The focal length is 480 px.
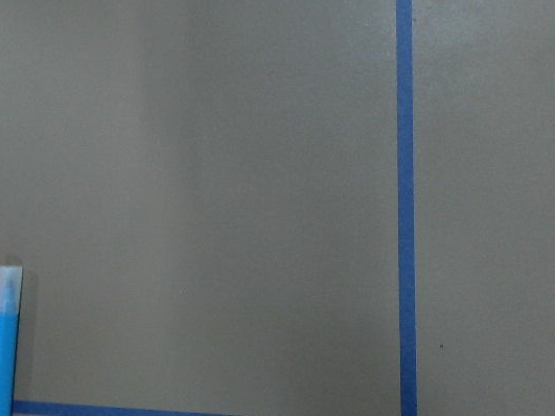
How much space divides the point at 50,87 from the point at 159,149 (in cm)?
10.4

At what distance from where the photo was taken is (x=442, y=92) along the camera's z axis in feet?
1.049

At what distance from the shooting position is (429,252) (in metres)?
0.317

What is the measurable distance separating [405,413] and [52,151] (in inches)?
12.30

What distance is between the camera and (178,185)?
1.135 ft

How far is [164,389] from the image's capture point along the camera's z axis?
34.1cm

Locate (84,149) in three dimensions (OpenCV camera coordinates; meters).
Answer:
(-0.146, -0.044, 0.359)

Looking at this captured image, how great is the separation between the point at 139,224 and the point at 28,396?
156 mm

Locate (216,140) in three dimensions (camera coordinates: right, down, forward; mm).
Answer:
(-43, -48, 343)

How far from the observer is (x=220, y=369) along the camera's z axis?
1.100ft

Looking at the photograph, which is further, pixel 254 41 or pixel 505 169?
pixel 254 41

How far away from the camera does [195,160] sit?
1.130ft

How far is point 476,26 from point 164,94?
0.218 metres

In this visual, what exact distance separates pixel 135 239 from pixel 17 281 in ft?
0.319

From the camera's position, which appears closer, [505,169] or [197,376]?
[505,169]

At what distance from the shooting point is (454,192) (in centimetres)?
31.6

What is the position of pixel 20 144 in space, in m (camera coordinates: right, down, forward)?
(-0.200, -0.049, 0.367)

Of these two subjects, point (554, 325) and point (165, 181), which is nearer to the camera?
point (554, 325)

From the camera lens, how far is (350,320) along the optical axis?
32.3 centimetres

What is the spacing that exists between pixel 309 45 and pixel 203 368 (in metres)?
0.237

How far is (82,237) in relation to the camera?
1.168ft
